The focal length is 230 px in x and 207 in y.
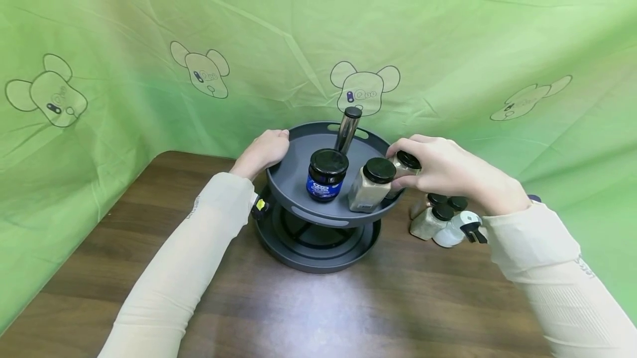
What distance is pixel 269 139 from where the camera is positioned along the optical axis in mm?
381

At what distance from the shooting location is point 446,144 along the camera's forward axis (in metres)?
0.293

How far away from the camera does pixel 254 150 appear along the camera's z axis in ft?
1.158

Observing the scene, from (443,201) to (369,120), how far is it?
10.66 inches

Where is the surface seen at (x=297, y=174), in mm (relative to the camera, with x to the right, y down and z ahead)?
(-31, -7, 422)

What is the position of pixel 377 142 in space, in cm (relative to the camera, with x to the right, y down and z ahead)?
(13.4, -8.4, 48.6)

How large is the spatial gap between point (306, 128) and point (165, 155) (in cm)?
44.9

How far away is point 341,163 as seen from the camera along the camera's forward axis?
33.1 cm

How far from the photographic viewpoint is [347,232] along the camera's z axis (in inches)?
22.01

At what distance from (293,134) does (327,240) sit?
0.277m

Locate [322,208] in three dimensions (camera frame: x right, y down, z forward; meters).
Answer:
(0.014, 0.056, 0.379)

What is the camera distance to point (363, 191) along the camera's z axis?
0.333 meters

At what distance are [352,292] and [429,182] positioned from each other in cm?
31.4

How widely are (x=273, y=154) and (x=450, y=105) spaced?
0.340m

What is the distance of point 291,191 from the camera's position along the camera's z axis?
39.6 centimetres

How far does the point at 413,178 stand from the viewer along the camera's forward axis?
1.064 ft

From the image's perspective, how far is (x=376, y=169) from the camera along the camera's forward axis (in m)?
0.306

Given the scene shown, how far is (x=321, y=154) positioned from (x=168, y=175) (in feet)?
1.556
